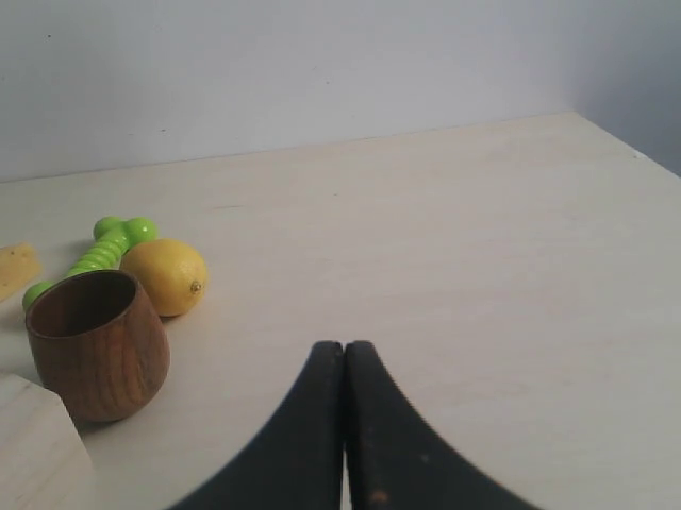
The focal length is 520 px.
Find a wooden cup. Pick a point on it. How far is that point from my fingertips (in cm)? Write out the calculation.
Where the fingertips would meet: pixel (345, 380), depth ~ 12.0 cm
Wooden cup: pixel (100, 351), depth ~ 29.1 cm
Forward = object depth - fingertip depth = 29.1 - 12.0 = 17.1 cm
Right of the fingertips ~ -13.3 cm
Down from the fingertips ~ 3.1 cm
Straight-line distance = sqrt(forward**2 + right**2 + down**2) = sqrt(17.1**2 + (-13.3)**2 + 3.1**2) = 21.9 cm
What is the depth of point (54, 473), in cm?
27.5
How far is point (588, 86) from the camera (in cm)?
68.9
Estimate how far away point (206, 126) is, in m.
0.657
